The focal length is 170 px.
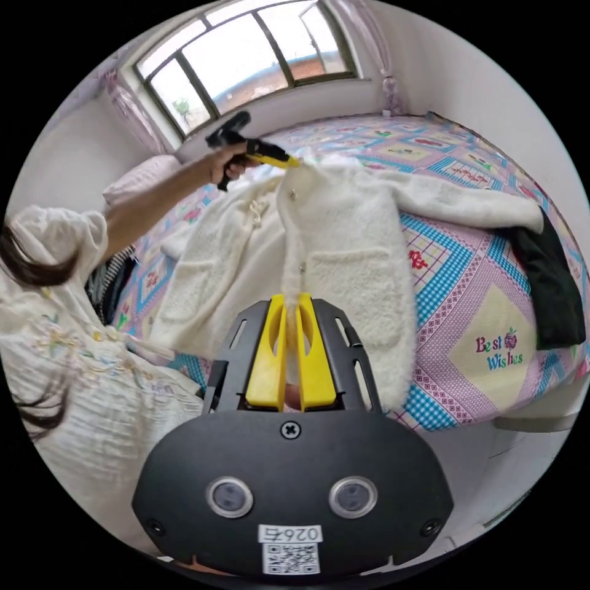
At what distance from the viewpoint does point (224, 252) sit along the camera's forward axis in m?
0.386

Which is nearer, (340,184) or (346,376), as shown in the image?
(346,376)

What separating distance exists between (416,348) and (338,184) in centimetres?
41.0

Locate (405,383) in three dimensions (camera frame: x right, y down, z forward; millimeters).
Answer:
(138, 106, 180)

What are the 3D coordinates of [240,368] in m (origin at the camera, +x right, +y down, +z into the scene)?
(-0.025, 0.030, 0.070)

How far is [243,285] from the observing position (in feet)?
1.004

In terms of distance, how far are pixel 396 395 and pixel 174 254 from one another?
68.7cm

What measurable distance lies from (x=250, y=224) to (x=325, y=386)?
42.7 centimetres

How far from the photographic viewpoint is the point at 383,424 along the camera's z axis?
44 millimetres

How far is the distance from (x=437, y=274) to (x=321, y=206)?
275mm

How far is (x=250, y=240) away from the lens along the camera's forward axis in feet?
1.222

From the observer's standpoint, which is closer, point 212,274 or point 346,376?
point 346,376

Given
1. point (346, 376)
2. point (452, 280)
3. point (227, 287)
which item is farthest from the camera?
point (227, 287)

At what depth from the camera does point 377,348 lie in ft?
0.690

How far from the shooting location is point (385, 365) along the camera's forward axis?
7.72 inches

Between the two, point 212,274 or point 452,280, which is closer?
point 452,280

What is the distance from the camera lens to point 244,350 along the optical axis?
78 millimetres

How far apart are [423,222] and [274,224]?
33.0cm

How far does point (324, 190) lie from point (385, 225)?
197 millimetres

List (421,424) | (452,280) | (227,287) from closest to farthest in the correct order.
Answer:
(421,424), (452,280), (227,287)

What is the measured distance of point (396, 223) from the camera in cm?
26.5

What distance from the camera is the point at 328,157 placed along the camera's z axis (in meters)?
0.572

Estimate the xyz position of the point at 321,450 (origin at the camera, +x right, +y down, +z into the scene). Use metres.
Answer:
(0.007, 0.044, 0.039)
